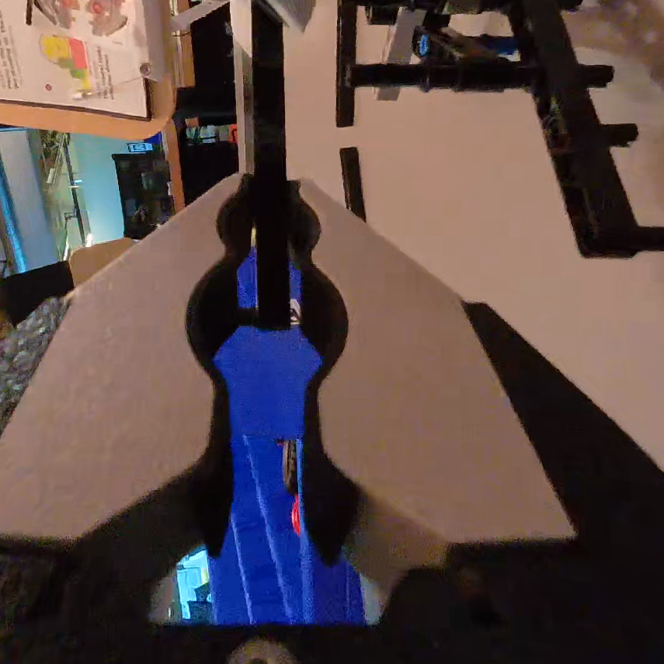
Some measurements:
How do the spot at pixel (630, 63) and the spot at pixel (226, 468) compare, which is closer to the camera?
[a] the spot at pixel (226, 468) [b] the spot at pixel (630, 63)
[a]
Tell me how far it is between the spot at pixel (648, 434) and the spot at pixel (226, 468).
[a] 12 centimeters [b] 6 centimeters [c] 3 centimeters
[a]
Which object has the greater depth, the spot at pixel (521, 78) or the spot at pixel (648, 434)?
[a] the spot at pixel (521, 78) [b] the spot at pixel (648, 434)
[b]
